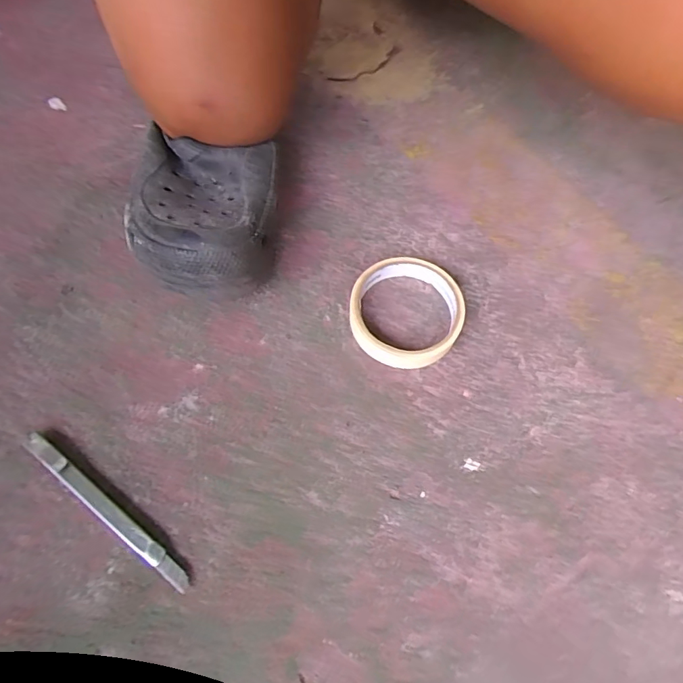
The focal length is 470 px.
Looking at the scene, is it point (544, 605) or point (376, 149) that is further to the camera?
point (376, 149)

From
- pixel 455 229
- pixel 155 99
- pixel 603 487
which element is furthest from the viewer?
pixel 455 229

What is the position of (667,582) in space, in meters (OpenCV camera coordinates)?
(0.208, 0.154, 0.299)

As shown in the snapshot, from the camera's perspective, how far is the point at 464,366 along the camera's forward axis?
1.181 feet

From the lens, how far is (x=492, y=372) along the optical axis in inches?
14.09

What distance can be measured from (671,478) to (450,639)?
0.628ft

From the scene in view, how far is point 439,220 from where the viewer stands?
428 millimetres

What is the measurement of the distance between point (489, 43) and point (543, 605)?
584 millimetres

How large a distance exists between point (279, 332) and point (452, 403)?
0.14m

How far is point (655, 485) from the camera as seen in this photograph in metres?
0.33

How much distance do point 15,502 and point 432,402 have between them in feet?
0.96

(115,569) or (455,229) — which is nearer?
(115,569)

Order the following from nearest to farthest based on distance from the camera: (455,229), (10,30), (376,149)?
(455,229), (376,149), (10,30)

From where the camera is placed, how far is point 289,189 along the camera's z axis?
0.44 m

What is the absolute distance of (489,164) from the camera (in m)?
0.46

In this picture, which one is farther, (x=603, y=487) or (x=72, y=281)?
(x=72, y=281)

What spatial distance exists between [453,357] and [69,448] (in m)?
0.29

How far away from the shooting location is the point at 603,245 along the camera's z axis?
1.374ft

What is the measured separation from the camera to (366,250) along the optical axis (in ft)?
1.33

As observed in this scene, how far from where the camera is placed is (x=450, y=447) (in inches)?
13.04

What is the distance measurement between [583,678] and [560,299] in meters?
0.26

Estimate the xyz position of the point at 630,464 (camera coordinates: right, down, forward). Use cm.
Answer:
(20.4, 8.7, 33.1)

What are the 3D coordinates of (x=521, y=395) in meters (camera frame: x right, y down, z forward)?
(0.135, 0.040, 0.352)
